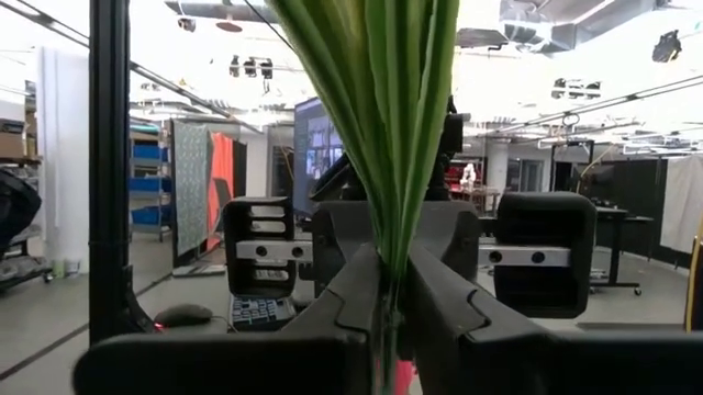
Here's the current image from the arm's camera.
How far off is the spot at (226, 114) from whoever took this picture?
475 centimetres
Estimate the distance from the camera to the spot at (627, 105).
434 centimetres
how far away is the spot at (618, 109) from the camera in this shot
440 centimetres
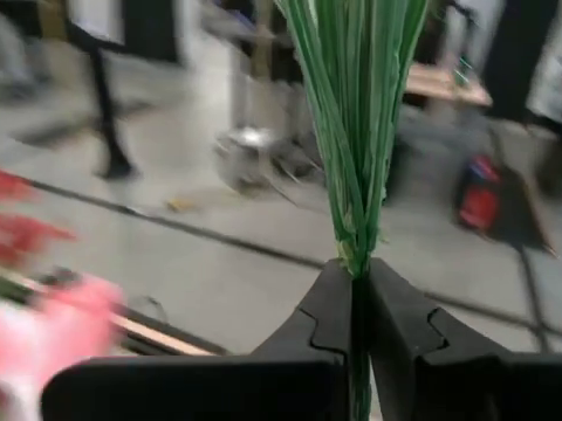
How far off is the spot at (556, 32) from whoever took this picture?
323 centimetres
Estimate the distance from the camera to the spot at (289, 255).
221 centimetres
how far away is the spot at (513, 255) from the camera in this shot
224 centimetres
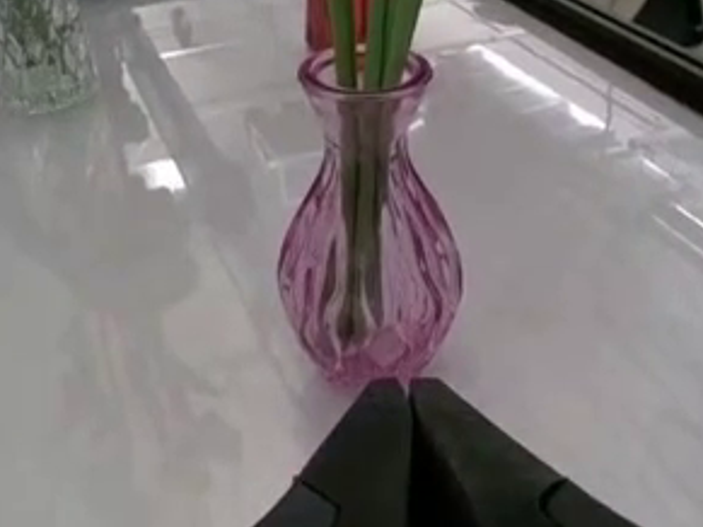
How far off is the spot at (588, 172) from whoever took this picture?
39 centimetres
Estimate the distance from the camera to the spot at (687, 90).
45 centimetres
how far away is the spot at (179, 255) from the camera in this shot
35 centimetres
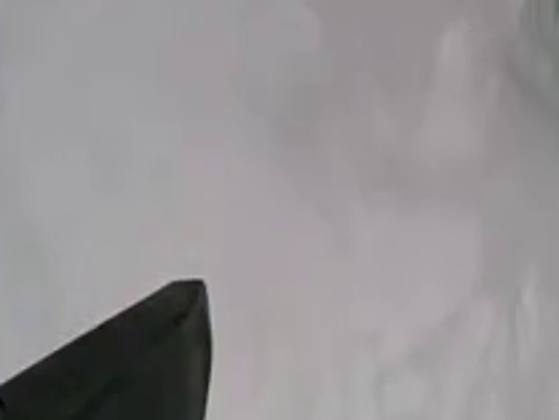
How far off is the spot at (193, 389) from whoever took this picture?
10 centimetres
Estimate the distance from the camera to the spot at (474, 319).
28 centimetres
how far away is the spot at (434, 49) from the camera in this shot
36 centimetres
